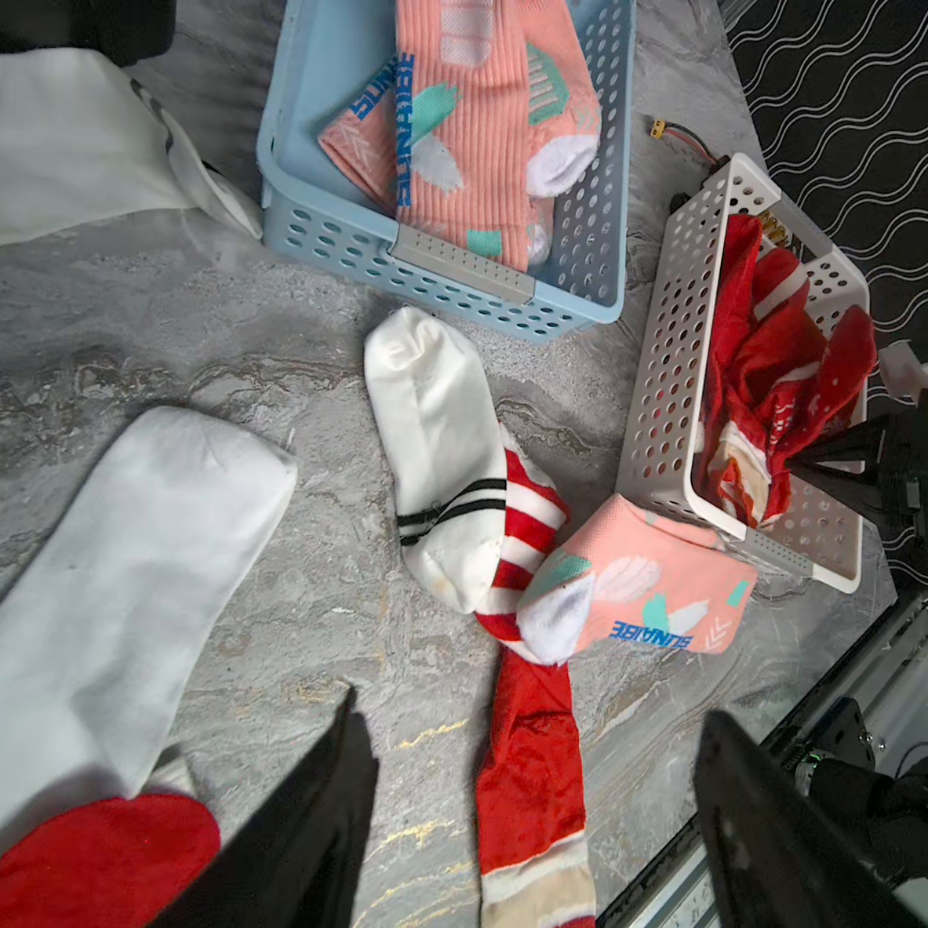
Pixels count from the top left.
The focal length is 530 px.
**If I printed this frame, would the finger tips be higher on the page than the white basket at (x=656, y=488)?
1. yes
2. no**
2

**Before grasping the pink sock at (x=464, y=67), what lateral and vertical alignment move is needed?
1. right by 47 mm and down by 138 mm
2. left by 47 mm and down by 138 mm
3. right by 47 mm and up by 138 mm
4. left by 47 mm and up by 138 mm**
4

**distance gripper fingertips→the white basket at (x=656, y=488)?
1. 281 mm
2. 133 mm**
1

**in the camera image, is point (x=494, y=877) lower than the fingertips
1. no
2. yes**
2

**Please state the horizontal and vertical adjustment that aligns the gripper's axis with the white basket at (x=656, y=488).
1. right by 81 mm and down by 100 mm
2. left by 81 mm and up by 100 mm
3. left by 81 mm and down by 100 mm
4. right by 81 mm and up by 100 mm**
1

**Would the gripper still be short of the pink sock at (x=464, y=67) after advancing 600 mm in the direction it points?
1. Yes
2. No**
2

